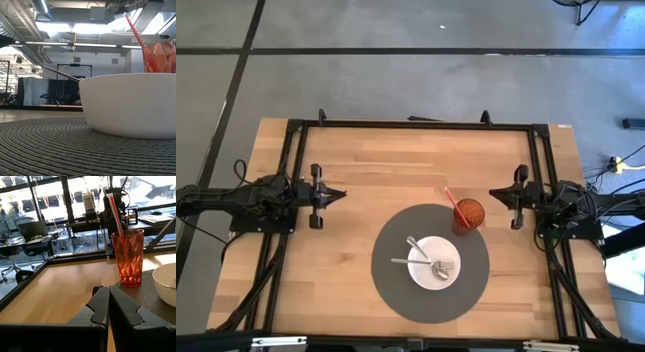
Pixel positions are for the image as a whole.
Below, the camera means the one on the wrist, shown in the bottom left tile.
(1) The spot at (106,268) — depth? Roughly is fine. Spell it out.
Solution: Sixty-seven centimetres.
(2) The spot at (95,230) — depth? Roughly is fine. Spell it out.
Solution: One hundred eleven centimetres.
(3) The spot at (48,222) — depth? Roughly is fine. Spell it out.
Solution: Three hundred forty-four centimetres.
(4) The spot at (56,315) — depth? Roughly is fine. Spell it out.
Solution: Forty-two centimetres.
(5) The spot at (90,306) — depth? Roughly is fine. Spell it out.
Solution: Seven centimetres.
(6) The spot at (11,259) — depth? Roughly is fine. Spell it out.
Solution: Three hundred fifty-one centimetres.
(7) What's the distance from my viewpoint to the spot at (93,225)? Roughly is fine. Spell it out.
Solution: One hundred eleven centimetres.
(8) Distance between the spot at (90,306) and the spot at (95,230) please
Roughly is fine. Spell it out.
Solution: One hundred seven centimetres.
